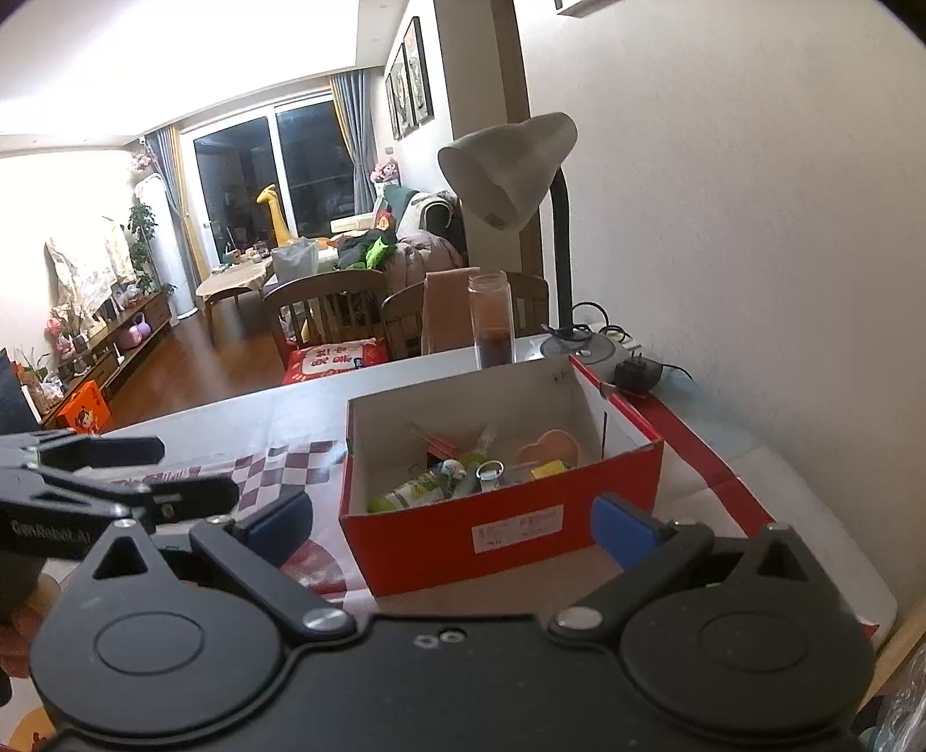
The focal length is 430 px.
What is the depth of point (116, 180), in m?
3.003
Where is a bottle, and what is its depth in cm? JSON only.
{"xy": [490, 291], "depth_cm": 60.1}
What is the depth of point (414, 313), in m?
1.137
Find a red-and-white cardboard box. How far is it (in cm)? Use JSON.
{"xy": [487, 534], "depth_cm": 33.8}
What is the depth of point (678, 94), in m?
0.487
